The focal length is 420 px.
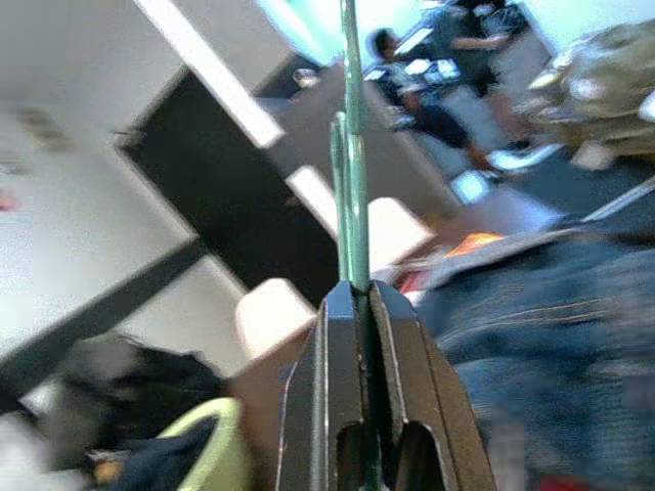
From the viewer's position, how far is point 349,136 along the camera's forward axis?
115mm

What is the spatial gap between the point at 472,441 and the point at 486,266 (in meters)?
0.251

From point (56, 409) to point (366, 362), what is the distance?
100.8 cm

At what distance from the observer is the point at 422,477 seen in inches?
2.55

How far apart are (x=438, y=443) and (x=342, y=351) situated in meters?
0.023

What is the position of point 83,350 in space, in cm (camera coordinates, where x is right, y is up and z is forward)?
(-51.4, -23.7, 86.9)

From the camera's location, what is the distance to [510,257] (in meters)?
0.288

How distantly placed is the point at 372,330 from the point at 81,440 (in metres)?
0.995

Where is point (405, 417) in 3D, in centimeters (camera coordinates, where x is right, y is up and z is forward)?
(1.3, -2.9, 6.6)

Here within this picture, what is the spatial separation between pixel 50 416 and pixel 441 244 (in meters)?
0.861

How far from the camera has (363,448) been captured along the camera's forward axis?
2.63 inches

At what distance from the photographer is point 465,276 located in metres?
0.306

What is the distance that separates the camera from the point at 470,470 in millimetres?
60

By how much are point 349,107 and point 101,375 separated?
939 mm

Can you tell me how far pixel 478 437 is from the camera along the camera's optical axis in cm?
6.6

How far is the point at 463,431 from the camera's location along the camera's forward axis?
6.6cm

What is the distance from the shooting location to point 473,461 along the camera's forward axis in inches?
2.42

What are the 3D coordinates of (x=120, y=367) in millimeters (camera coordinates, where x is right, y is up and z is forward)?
(-435, -272, 866)
